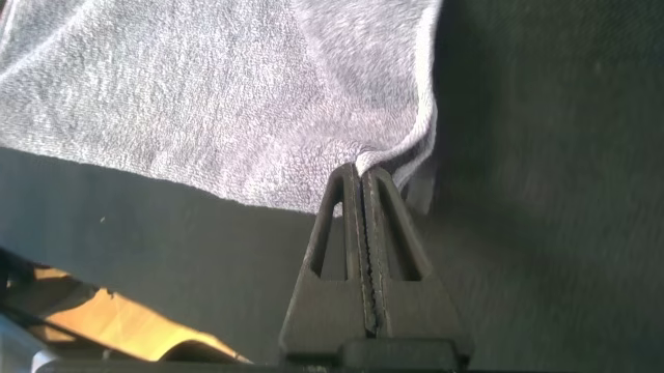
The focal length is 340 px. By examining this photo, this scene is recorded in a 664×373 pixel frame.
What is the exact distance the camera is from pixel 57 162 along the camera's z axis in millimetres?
378

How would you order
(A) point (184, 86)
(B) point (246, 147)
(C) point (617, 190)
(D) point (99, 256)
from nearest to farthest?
(C) point (617, 190), (B) point (246, 147), (A) point (184, 86), (D) point (99, 256)

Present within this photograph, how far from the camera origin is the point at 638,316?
6.10 inches

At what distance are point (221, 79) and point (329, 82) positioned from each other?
84mm

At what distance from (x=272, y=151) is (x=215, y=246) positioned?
0.116 meters

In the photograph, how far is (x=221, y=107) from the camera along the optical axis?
0.765 feet

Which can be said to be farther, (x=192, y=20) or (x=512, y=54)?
(x=192, y=20)

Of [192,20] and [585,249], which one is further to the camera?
[192,20]

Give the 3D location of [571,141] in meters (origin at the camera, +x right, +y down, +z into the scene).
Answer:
(0.112, -0.023, 0.155)

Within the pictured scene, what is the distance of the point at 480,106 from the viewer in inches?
6.71

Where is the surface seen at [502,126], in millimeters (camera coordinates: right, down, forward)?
(87, -32, 168)

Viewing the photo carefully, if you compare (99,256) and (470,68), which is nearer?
(470,68)

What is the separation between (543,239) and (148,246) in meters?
0.322

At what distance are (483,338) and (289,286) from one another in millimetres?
131

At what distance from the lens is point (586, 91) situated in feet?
0.491

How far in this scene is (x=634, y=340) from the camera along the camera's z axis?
157mm

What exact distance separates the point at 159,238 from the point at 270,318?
5.29 inches

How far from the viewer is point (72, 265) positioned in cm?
40.2

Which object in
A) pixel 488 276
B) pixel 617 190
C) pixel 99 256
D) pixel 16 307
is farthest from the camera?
pixel 16 307

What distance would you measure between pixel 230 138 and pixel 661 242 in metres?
0.236

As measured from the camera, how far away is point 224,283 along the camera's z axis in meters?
0.282

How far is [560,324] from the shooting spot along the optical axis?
0.170 metres

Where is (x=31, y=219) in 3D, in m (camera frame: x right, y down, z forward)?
(-0.385, 0.037, 0.430)
